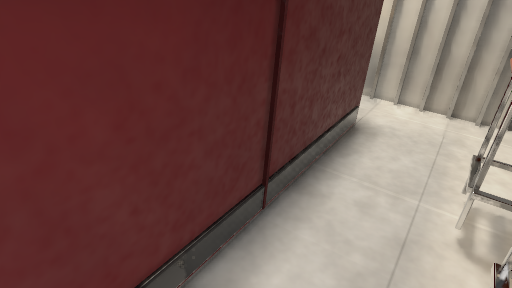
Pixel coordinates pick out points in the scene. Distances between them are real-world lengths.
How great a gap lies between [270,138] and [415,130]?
1.707 meters

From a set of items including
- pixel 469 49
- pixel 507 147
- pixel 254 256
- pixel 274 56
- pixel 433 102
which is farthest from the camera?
pixel 433 102

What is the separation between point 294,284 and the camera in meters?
1.240

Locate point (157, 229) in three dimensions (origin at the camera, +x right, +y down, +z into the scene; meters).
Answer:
(-0.282, 0.245, 0.973)

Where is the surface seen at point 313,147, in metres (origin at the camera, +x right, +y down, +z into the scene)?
(0.317, 0.019, 1.874)

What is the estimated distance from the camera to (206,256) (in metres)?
1.228

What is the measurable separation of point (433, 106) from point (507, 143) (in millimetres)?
642

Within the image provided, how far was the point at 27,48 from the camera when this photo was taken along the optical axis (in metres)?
0.546

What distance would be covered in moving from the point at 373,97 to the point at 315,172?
157.7 centimetres

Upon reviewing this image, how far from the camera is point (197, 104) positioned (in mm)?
949

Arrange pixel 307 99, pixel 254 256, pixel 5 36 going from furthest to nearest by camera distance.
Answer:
pixel 307 99 > pixel 254 256 > pixel 5 36

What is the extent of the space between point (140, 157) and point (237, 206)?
58.2 centimetres

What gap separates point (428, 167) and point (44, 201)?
206.7cm

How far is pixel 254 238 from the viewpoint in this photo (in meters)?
1.435

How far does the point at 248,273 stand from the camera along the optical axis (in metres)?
1.269

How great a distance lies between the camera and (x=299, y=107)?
1.579 metres

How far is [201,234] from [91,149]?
580 millimetres

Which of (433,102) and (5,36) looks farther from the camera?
(433,102)

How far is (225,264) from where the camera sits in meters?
1.298

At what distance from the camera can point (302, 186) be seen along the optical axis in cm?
181.0

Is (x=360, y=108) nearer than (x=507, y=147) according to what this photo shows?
No

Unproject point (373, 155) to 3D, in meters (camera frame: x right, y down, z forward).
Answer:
(0.756, 0.074, 2.189)

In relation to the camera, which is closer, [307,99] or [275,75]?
[275,75]
